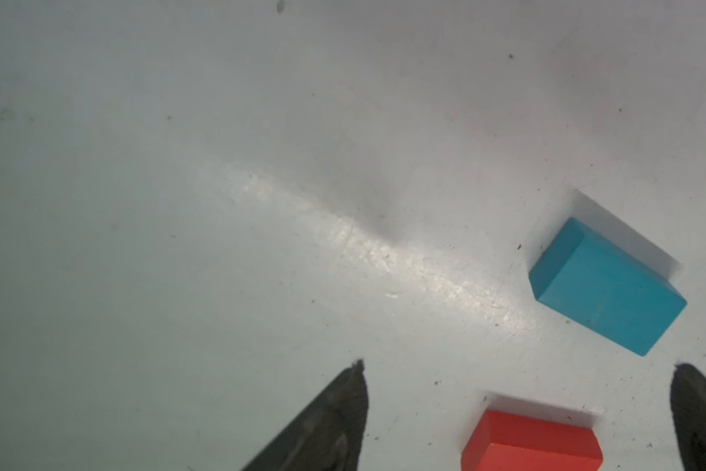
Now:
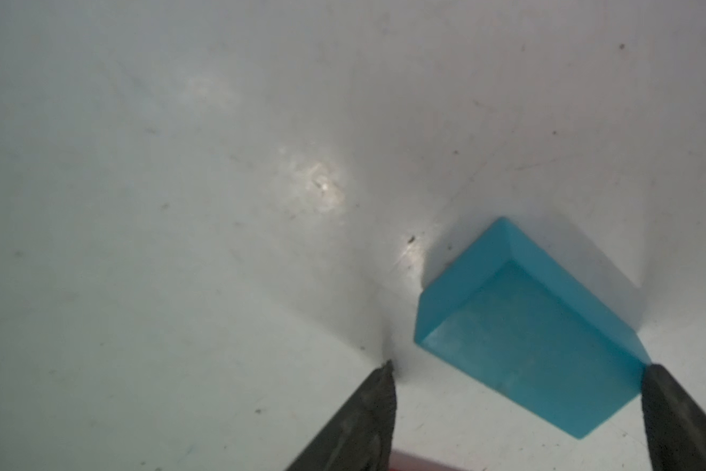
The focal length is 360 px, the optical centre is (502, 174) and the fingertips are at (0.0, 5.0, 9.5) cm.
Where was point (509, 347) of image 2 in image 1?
[589, 295]
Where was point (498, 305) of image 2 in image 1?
[579, 269]
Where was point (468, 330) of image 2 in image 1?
[565, 288]
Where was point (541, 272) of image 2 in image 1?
[600, 246]
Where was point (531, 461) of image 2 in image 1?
[615, 394]
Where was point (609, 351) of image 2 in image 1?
[650, 288]
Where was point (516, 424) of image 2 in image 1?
[601, 362]
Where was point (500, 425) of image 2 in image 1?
[590, 365]
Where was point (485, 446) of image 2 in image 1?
[582, 386]
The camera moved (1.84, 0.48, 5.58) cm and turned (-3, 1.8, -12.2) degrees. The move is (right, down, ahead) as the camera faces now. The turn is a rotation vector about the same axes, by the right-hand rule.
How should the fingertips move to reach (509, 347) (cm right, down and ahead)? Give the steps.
In image 1: (589, 295)
Lens distortion: small
Corrected for the turn = (589, 295) rotated by (3, -1.8, 12.2) degrees = (551, 288)
Shift in y = 288 − 347 = -59 px
Pixels from centre = 288 − 174 = 114 px
Depth = (focal length × move down − pixels from centre × move ahead) / shift = (360 × 0.48 − 114 × 5.58) / (-59) = (172.8 − 636.12) / (-59) = -463.32 / (-59) = 7.9 cm
Right of the camera ≈ 0.1 cm
Down from the camera ≈ 3.5 cm
From the fingertips = (right, down, depth) − fingertips = (0.1, 3.5, 7.9) − (0.0, 5.0, 9.5) = (0.1, -1.5, -1.6) cm
Would closing now pinch that exact spot? no
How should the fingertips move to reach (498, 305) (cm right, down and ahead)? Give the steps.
In image 1: (579, 269)
Lens distortion: small
Corrected for the turn = (579, 269) rotated by (3, -1.8, 12.2) degrees = (547, 261)
Shift in x = 547 − 498 = 49 px
Pixels from centre = 547 − 502 = 45 px
Depth = (focal length × move right − pixels from centre × move ahead) / shift = (360 × 1.84 − 45 × 5.58) / 49 = (662.4 − 251.1) / 49 = 411.3 / 49 = 8.4 cm
Right of the camera ≈ -0.1 cm
Down from the camera ≈ 2.9 cm
From the fingertips = (right, down, depth) − fingertips = (-0.1, 2.9, 8.4) − (0.0, 5.0, 9.5) = (-0.1, -2.1, -1.1) cm
Would closing now pinch that exact spot? no
